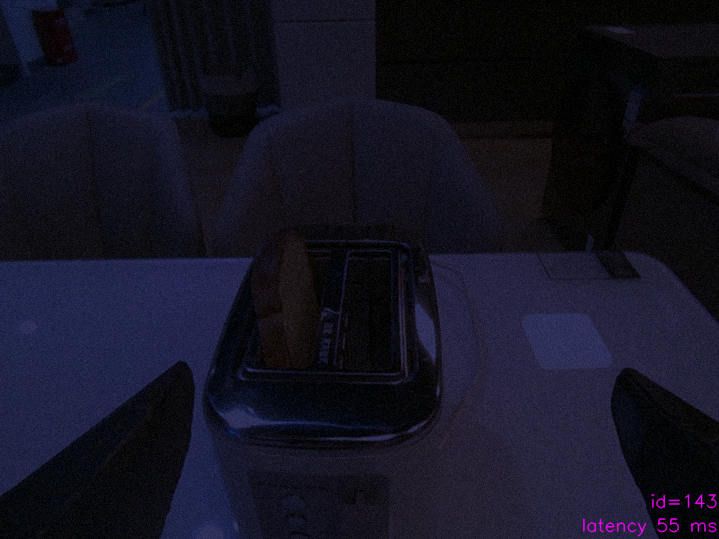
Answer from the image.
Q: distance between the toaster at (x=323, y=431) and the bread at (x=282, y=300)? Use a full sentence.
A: The distance separating the toaster at (x=323, y=431) and the bread at (x=282, y=300) is roughly 9.6 centimetres.
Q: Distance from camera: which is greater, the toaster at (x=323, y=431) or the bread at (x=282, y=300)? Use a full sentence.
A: Measured from the camera, the farther of the toaster at (x=323, y=431) and the bread at (x=282, y=300) is the bread.
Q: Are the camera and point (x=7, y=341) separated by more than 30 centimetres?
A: yes
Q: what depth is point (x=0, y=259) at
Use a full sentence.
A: Relative to the camera, point (x=0, y=259) sits at a depth of 90.9 centimetres.
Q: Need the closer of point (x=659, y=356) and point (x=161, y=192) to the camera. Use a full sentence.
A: Looking at point (x=659, y=356) and point (x=161, y=192), what sits nearer the lens is point (x=659, y=356).
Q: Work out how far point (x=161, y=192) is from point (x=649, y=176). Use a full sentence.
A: The Euclidean distance from point (x=161, y=192) to point (x=649, y=176) measures 141.8 centimetres.
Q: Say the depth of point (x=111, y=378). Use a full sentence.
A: Looking through the camera, point (x=111, y=378) is about 58.0 centimetres away.
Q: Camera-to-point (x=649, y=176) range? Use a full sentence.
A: The distance from the camera to point (x=649, y=176) comes out to 156.0 centimetres.
